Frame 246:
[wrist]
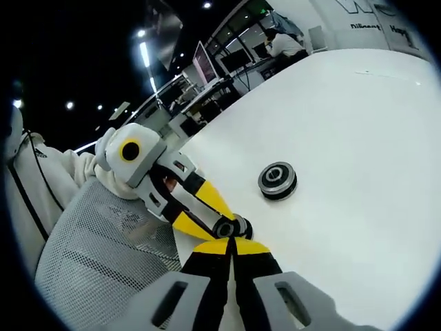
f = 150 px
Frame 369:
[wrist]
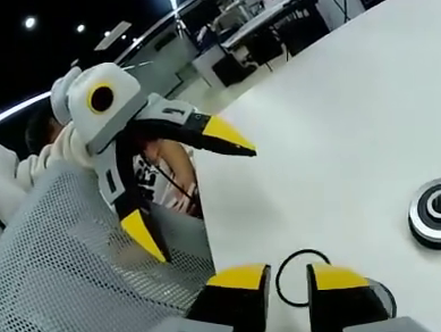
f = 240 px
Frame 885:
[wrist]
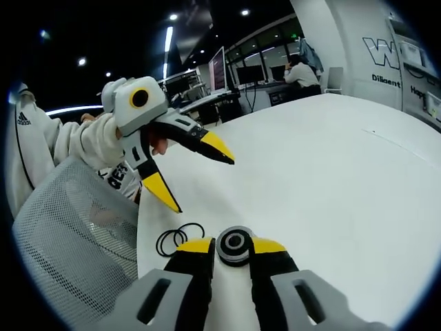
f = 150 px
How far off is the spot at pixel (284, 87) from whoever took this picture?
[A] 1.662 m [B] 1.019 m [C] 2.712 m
[A] 1.662 m
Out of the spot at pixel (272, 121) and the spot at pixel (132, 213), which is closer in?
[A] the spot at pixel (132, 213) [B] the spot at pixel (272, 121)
[A] the spot at pixel (132, 213)
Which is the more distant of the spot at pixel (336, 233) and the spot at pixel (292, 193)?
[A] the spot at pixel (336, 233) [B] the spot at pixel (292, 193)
[B] the spot at pixel (292, 193)
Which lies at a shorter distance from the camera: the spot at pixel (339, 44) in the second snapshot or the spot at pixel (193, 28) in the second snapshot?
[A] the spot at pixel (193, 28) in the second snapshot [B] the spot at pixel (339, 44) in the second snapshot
[B] the spot at pixel (339, 44) in the second snapshot
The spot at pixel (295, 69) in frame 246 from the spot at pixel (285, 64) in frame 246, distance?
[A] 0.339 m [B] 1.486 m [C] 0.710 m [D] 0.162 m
[B] 1.486 m
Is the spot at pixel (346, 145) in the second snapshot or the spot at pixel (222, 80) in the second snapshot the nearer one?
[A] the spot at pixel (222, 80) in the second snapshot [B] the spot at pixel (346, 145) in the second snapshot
[B] the spot at pixel (346, 145) in the second snapshot
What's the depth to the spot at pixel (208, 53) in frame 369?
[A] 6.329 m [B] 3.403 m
[B] 3.403 m
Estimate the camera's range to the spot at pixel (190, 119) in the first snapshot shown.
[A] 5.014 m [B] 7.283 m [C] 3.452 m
[C] 3.452 m
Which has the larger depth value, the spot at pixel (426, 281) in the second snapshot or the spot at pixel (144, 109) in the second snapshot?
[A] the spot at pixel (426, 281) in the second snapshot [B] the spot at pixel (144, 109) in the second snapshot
[B] the spot at pixel (144, 109) in the second snapshot
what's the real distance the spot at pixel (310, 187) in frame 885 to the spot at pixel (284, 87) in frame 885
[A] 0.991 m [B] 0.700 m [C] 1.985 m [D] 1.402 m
[C] 1.985 m
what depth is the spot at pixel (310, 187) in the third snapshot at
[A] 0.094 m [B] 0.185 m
[B] 0.185 m
